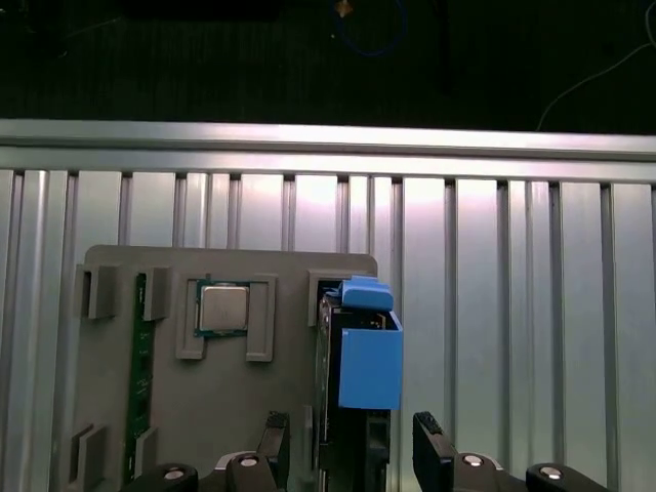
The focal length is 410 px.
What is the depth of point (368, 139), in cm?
29.9
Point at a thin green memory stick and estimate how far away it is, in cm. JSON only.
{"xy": [134, 379], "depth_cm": 25.7}
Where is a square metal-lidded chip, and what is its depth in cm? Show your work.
Position in the image: (222, 308)
Endpoints: (223, 333), (224, 283)
Apparent span = √((224 - 223)² + (333 - 283)²) = 50 px
Physical span ≈ 3.4 cm
Distance = focal length · physical span / apparent span = 410 · 3.4 / 50 = 27.9 cm
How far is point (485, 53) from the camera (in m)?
1.122
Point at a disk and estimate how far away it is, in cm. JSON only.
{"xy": [367, 371], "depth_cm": 13.5}
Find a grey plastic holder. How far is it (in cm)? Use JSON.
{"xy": [277, 395], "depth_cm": 28.1}
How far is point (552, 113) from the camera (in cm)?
111.6
